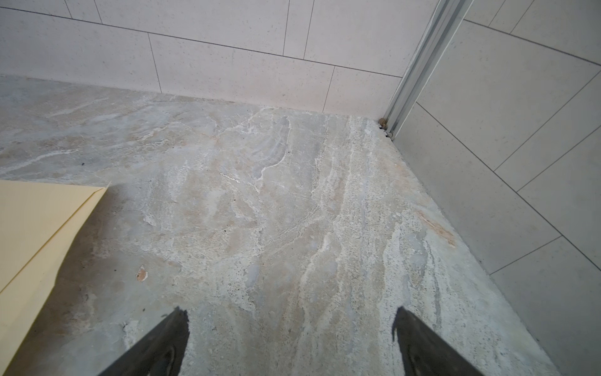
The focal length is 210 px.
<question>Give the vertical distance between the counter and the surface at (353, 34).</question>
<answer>11.9 centimeters</answer>
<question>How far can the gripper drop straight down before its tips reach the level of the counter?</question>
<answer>7.6 centimeters</answer>
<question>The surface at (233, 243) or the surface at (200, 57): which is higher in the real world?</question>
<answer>The surface at (200, 57)</answer>
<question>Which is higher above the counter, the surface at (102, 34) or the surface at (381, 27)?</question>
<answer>The surface at (381, 27)</answer>
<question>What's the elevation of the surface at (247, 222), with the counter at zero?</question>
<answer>0.0 centimeters</answer>
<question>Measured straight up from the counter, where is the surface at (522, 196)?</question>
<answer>4.7 centimeters</answer>
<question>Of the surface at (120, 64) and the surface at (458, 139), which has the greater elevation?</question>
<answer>The surface at (458, 139)</answer>
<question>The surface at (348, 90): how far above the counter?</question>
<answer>3.6 centimeters</answer>
